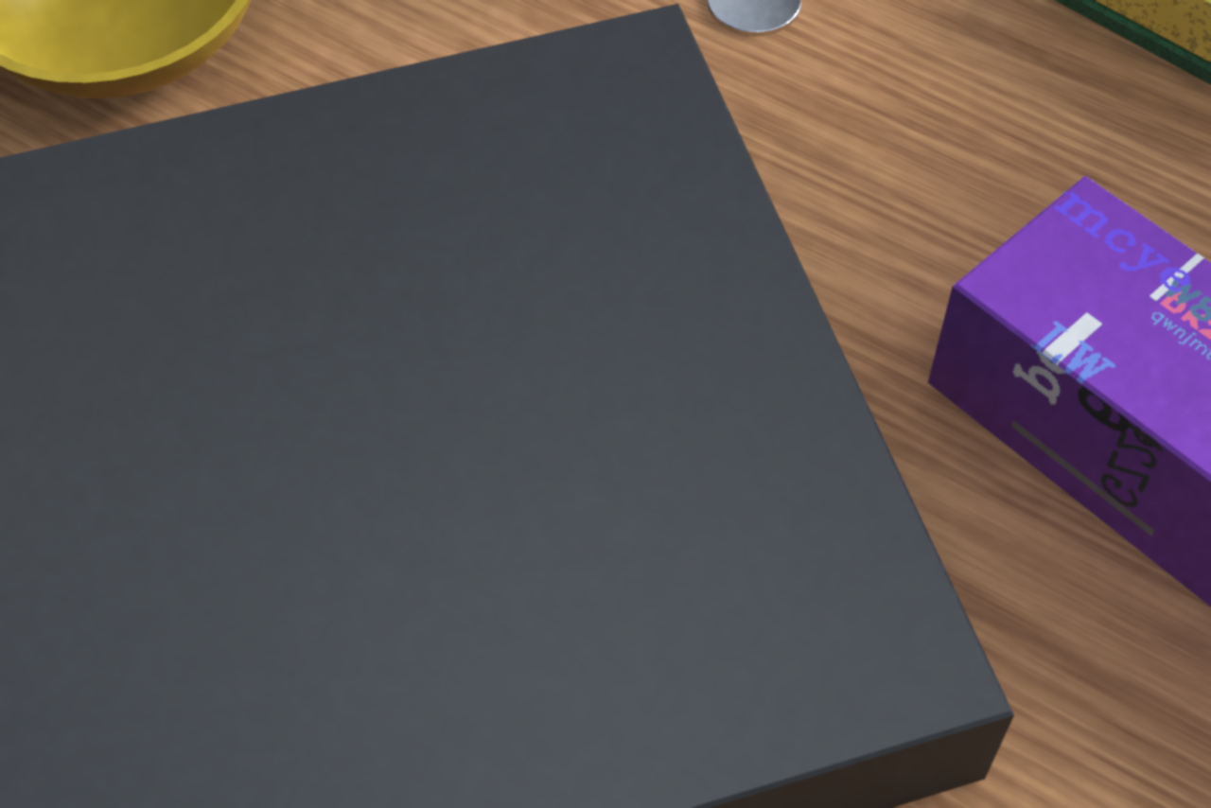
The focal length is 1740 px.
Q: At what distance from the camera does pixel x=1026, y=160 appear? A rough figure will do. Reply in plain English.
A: The depth is 44 centimetres.
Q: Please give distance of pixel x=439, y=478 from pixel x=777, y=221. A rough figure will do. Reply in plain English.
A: I get 10 centimetres.
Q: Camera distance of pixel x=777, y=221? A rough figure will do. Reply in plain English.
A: I'd say 39 centimetres.
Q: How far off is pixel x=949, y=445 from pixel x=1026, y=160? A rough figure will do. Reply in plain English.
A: It comes to 9 centimetres.
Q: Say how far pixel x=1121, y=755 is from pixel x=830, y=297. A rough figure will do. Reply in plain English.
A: I get 13 centimetres.
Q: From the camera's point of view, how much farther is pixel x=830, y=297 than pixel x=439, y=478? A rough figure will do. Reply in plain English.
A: Roughly 7 centimetres.
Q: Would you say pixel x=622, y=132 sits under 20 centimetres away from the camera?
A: No
